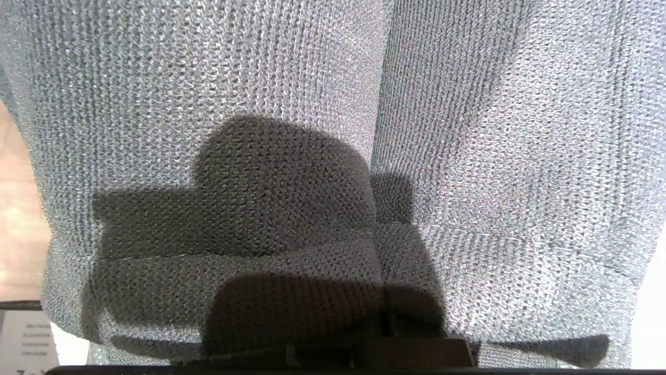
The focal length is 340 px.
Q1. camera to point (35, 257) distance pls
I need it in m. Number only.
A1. 0.630

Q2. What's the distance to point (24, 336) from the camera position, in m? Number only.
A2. 0.372

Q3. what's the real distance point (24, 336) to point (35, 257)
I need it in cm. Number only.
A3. 33.9

